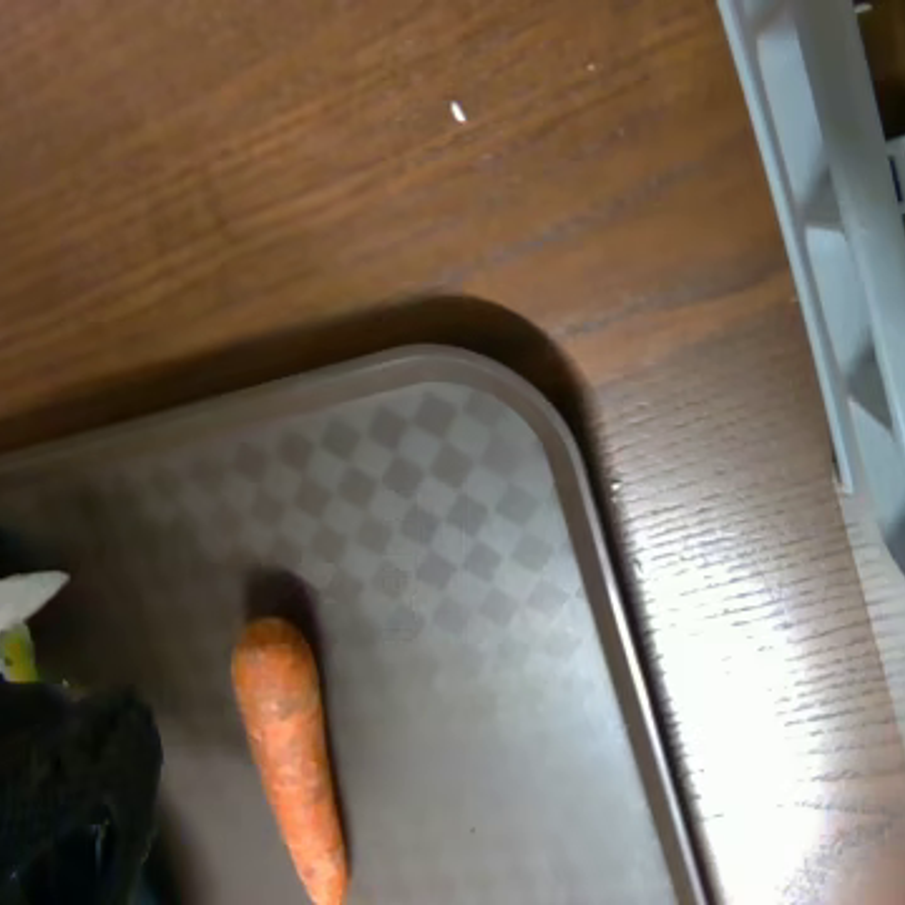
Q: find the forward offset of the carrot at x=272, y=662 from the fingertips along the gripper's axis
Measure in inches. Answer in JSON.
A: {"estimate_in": 5.9}
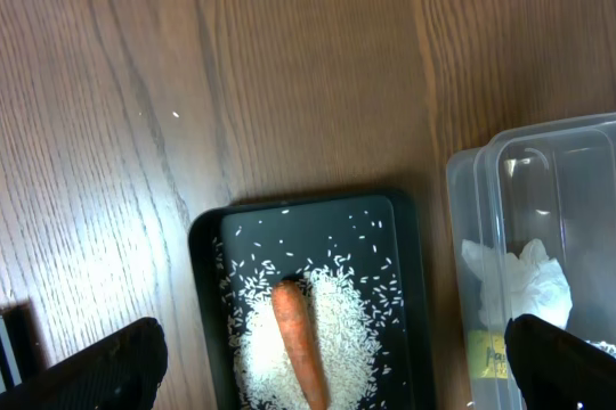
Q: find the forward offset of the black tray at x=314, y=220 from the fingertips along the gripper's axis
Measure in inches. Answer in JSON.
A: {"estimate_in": 9.0}
